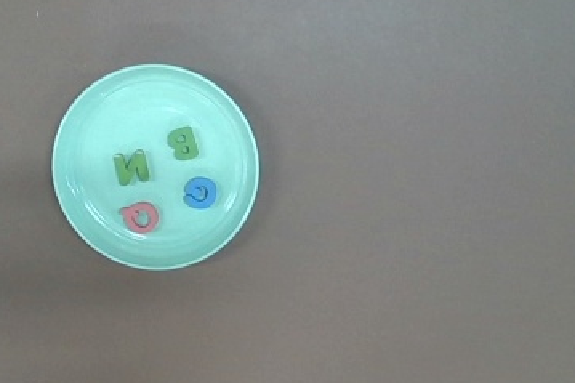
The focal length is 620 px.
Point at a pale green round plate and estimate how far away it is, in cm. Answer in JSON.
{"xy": [156, 167], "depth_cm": 61.4}
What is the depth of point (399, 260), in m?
0.639
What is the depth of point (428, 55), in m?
0.590
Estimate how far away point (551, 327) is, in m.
0.656
